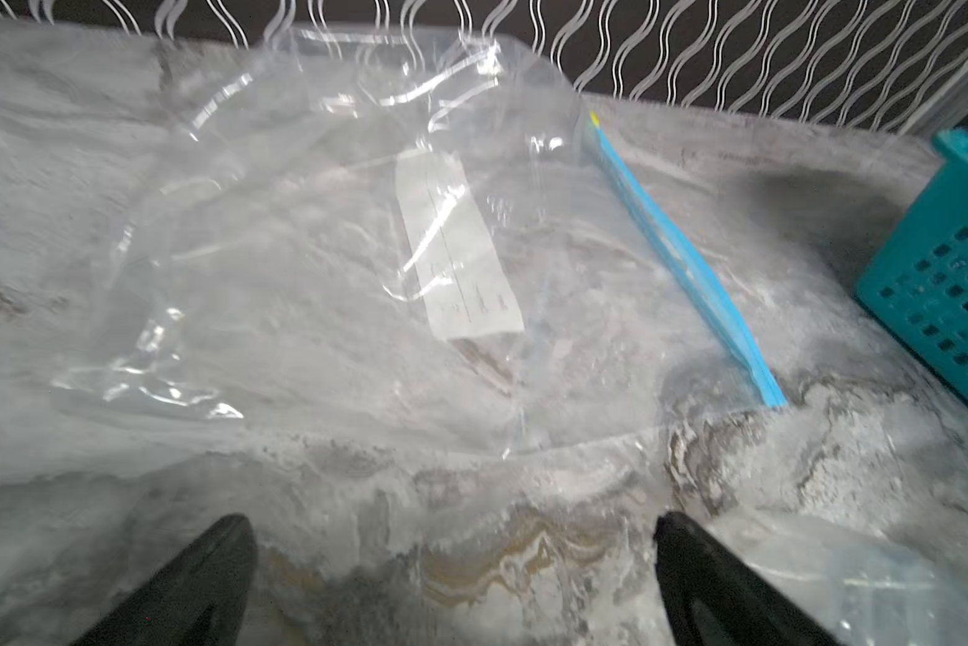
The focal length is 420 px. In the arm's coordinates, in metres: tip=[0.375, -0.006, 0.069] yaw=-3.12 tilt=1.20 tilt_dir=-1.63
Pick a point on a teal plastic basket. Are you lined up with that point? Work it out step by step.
Teal plastic basket: at (950, 247)
Going straight down, the gripper lands at: (419, 591)
Error right in the picture ≈ 0.311 m
Error up in the picture ≈ 0.170 m
Picture right, in the arm's axes = (cos(yaw), sin(yaw)) = (cos(-3.12), sin(-3.12)) = (-1.000, -0.022)
Picture up, in the arm's axes = (-sin(yaw), cos(yaw)) = (0.022, -1.000)
Move = error right × picture right + error up × picture up = 0.311 × (-1.000, -0.022) + 0.170 × (0.022, -1.000) = (-0.307, -0.177) m
Target = tip + move = (0.375, -0.006) + (-0.307, -0.177) = (0.068, -0.183) m
Length of the move = √((-0.307)² + (-0.177)²) = 0.354 m
Lined up (within 0.02 m)? 0.354 ≥ 0.02, so no
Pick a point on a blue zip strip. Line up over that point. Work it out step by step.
Blue zip strip: at (681, 255)
Going straight down, the gripper lands at: (419, 591)
Error right in the picture ≈ 0.163 m
Error up in the picture ≈ 0.184 m
Picture right, in the arm's axes = (cos(yaw), sin(yaw)) = (cos(-3.12), sin(-3.12)) = (-1.000, -0.022)
Picture up, in the arm's axes = (-sin(yaw), cos(yaw)) = (0.022, -1.000)
Move = error right × picture right + error up × picture up = 0.163 × (-1.000, -0.022) + 0.184 × (0.022, -1.000) = (-0.159, -0.188) m
Target = tip + move = (0.375, -0.006) + (-0.159, -0.188) = (0.216, -0.194) m
Length of the move = √((-0.159)² + (-0.188)²) = 0.246 m
Already lined up (within 0.02 m)? 0.246 ≥ 0.02, so no
